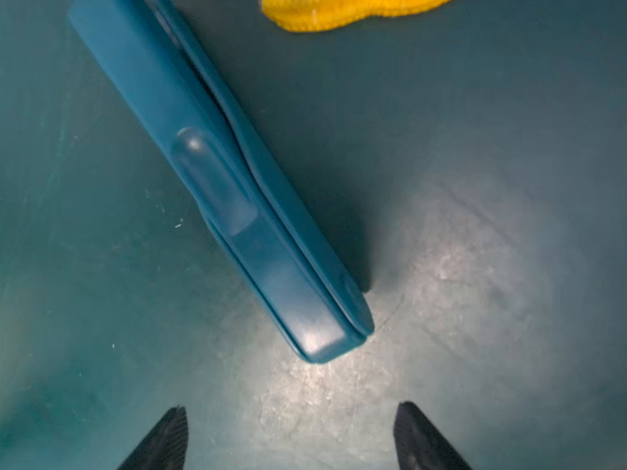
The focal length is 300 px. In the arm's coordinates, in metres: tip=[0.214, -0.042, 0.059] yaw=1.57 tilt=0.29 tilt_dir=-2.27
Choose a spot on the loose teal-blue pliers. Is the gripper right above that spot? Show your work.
Loose teal-blue pliers: pixel (230, 201)
Going straight down, the gripper lands at: (311, 348)
Error right in the image ≈ -0.024 m
Error up in the image ≈ 0.066 m
Image right, in the arm's axes = (cos(yaw), sin(yaw)) = (cos(1.57), sin(1.57)) = (0.001, 1.000)
Image up, in the arm's axes = (-sin(yaw), cos(yaw)) = (-1.000, 0.001)
Move = error right · image right + error up · image up = -0.024 · (0.001, 1.000) + 0.066 · (-1.000, 0.001) = (-0.066, -0.024) m
New position = tip + move = (0.214, -0.042) + (-0.066, -0.024) = (0.148, -0.066) m
Length of the move = √((-0.066)² + (-0.024)²) = 0.070 m
Lined up (within 0.02 m)? 0.070 ≥ 0.02, so no
